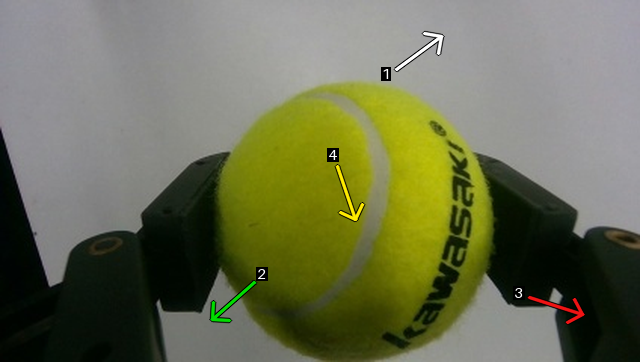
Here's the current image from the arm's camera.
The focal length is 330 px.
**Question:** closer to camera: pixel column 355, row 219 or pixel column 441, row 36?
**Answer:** Pixel column 355, row 219.

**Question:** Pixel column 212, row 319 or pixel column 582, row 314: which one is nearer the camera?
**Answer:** Pixel column 582, row 314.

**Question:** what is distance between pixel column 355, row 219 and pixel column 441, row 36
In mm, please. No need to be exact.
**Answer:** 202 millimetres.

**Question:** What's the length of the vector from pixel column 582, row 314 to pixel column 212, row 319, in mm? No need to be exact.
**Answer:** 193 millimetres.

